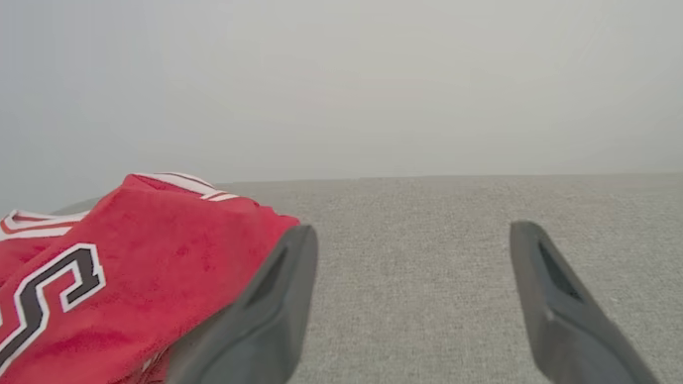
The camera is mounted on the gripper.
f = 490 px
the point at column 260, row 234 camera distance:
33.0 centimetres
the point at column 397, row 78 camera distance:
58.2 centimetres
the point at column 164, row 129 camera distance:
64.5 centimetres
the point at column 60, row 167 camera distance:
68.9 centimetres
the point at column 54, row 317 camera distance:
23.6 centimetres
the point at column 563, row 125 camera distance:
59.0 centimetres
